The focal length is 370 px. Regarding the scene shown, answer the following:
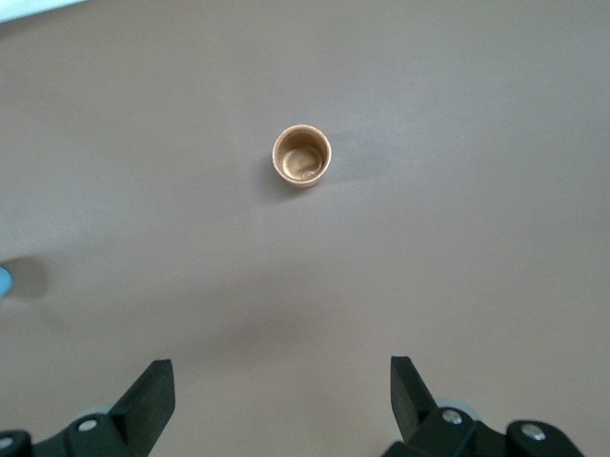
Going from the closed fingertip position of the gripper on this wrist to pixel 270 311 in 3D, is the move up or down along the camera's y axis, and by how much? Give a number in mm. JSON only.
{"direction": "down", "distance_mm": 85}

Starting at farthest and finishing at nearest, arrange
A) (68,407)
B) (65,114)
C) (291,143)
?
(68,407) → (65,114) → (291,143)

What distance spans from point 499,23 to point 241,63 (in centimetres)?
43.7

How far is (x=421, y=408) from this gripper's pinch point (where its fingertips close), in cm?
6.9

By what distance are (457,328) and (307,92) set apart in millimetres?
490

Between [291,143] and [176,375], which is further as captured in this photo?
[176,375]

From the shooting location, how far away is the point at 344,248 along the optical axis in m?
0.644

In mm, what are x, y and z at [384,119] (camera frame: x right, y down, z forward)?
(131, -188, 624)

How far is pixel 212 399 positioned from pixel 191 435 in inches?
3.22

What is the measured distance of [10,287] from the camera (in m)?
0.647

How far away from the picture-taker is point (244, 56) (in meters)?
0.617

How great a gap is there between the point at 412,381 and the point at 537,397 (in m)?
0.708

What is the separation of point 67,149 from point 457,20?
698 millimetres

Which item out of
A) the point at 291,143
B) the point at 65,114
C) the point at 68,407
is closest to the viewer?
the point at 291,143

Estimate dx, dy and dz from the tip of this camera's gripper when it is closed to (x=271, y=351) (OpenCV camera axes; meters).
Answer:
(-0.054, 0.159, 0.497)

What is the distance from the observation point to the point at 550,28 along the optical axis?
24.00 inches

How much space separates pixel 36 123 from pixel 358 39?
56.9cm

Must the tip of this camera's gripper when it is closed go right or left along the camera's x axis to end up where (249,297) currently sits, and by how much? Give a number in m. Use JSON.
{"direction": "left", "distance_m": 0.092}

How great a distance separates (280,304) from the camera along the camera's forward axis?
0.653 meters

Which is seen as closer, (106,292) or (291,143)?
(291,143)

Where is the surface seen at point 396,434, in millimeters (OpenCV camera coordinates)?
(165, 377, 674)

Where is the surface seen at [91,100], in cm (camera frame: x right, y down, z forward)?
(-36.8, -22.2, 62.5)

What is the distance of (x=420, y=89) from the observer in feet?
2.032

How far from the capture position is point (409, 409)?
0.123 m

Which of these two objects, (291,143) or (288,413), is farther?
(288,413)

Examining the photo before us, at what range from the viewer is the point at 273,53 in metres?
0.616

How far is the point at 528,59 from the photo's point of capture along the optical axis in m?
0.614
